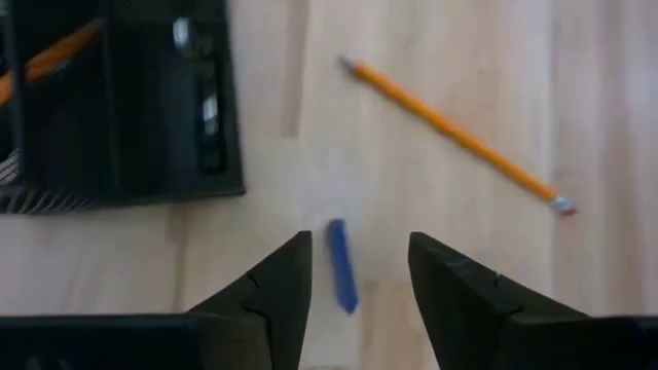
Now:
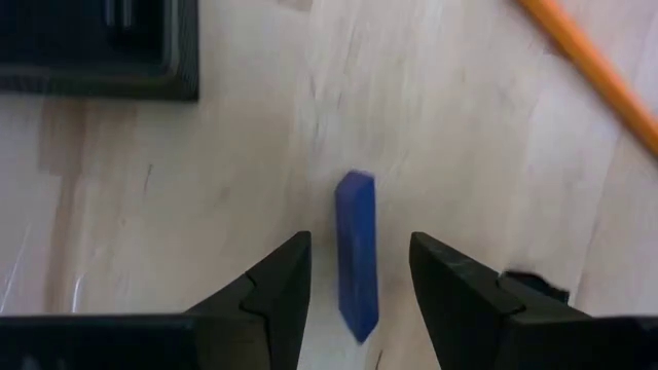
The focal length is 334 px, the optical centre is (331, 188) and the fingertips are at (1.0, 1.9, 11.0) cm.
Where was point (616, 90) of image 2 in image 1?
[483, 149]
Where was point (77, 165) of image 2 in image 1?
[185, 238]
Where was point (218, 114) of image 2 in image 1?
[257, 201]
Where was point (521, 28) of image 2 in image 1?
[418, 123]
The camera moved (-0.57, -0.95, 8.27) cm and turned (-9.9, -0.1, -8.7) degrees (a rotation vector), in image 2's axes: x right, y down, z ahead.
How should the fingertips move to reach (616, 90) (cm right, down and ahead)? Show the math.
Same point in image 1: (483, 149)
Lens distortion: small
Corrected for the turn = (483, 149) rotated by (9.9, 0.1, 8.7) degrees = (497, 114)
Disparity in x = 497 - 616 = -119 px
Pixels from centre = 497 - 331 = 166 px
Depth = (focal length * move right - pixels from centre * move ahead) / disparity = (334 * (-0.57) - 166 * 8.27) / (-119) = (-190.38 - 1372.82) / (-119) = -1563.2 / (-119) = 13.1 cm
Right of the camera = (x - centre x) * depth / focal length = (616 - 331) * 13.1 / 334 = 11.2 cm
Down from the camera = (y - centre y) * depth / focal length = (90 - 188) * 13.1 / 334 = -3.8 cm
From the fingertips = (right, down, depth) - fingertips = (11.2, -3.8, 13.1) - (1.0, 1.9, 11.0) = (10.2, -5.7, 2.1) cm
Between the fingers? no
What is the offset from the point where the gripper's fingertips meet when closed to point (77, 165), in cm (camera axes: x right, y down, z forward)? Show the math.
Same point in image 1: (185, 238)
Lens distortion: small
Corrected for the turn = (185, 238) rotated by (9.9, 0.1, 8.7) degrees = (185, 158)
Disparity in x = 185 - 77 = 108 px
Pixels from centre = 185 - 331 = -146 px
Depth = (focal length * move right - pixels from centre * move ahead) / disparity = (334 * (-0.57) - (-146) * 8.27) / 108 = (-190.38 - (-1207.42)) / 108 = 1017.04 / 108 = 9.4 cm
Right of the camera = (x - centre x) * depth / focal length = (77 - 331) * 9.4 / 334 = -7.1 cm
Down from the camera = (y - centre y) * depth / focal length = (165 - 188) * 9.4 / 334 = -0.6 cm
From the fingertips = (right, down, depth) - fingertips = (-7.1, -0.6, 9.4) - (1.0, 1.9, 11.0) = (-8.1, -2.5, -1.6) cm
Between the fingers? no
